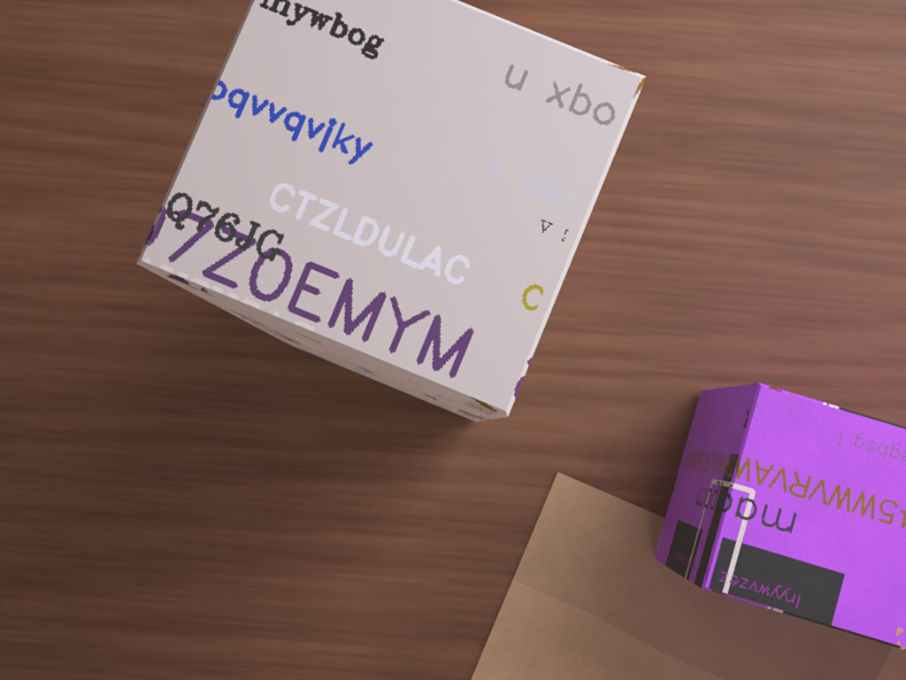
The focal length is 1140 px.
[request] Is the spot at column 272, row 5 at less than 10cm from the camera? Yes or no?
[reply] No.
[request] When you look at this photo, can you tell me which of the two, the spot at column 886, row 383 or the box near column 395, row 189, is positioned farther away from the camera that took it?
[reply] The spot at column 886, row 383.
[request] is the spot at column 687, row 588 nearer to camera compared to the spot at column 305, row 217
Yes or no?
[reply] No.
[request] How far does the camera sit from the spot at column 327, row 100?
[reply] 20.8cm.
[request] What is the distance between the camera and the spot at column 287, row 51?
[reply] 20.8cm.
